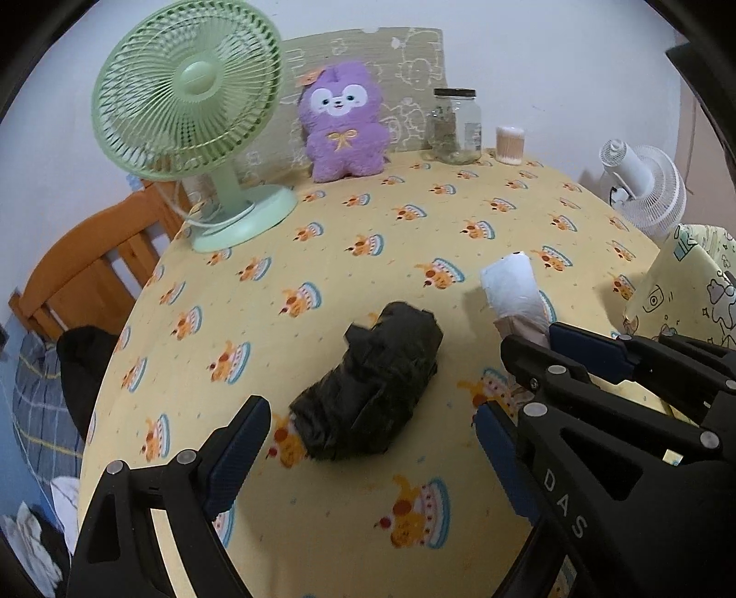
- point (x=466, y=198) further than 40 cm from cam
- no
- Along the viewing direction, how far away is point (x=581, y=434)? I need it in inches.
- About 2.1 in.
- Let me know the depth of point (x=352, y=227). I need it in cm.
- The depth is 29.9 cm.
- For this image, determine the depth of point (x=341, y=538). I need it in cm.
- Roughly 10.9 cm from the viewpoint.
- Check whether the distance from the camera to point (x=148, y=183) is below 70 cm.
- yes
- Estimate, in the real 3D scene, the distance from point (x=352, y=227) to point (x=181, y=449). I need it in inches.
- Roughly 10.5 in.
